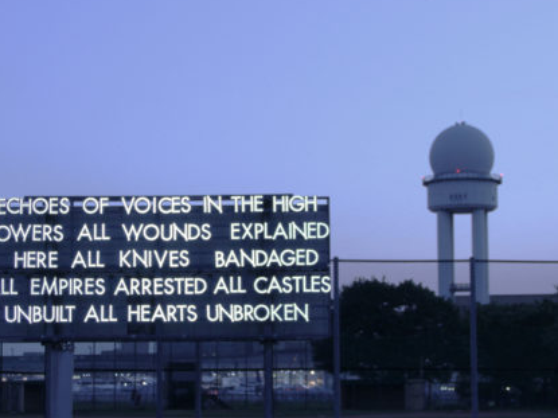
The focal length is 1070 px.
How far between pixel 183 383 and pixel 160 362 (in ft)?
104

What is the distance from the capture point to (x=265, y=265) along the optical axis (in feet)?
57.9

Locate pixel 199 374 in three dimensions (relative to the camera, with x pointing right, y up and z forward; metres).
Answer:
(-1.43, -2.99, 19.15)

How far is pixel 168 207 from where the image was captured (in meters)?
17.8

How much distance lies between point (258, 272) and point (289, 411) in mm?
28441

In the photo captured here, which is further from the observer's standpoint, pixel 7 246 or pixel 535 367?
pixel 535 367

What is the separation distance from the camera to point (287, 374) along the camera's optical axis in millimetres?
30646

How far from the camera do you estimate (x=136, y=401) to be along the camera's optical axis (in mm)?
46203

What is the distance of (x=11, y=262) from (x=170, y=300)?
2.69m

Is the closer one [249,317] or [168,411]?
[249,317]

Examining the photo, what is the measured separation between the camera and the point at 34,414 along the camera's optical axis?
36.9 metres

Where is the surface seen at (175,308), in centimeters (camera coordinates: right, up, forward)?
(-170, -164, 1747)

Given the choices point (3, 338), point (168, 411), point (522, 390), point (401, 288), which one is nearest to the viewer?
point (3, 338)

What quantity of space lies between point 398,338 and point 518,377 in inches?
165

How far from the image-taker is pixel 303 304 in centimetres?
1763

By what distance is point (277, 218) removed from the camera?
17.8m

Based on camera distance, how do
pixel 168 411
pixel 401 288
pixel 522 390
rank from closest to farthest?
pixel 401 288 < pixel 522 390 < pixel 168 411

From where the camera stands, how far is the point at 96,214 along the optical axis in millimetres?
17660

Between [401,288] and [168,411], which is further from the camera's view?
[168,411]

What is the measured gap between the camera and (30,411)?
115 feet

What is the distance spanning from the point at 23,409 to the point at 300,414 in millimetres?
17402

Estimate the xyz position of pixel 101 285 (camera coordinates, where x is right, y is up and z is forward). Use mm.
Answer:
(-2936, -1268, 17534)

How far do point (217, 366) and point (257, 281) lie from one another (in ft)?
51.1
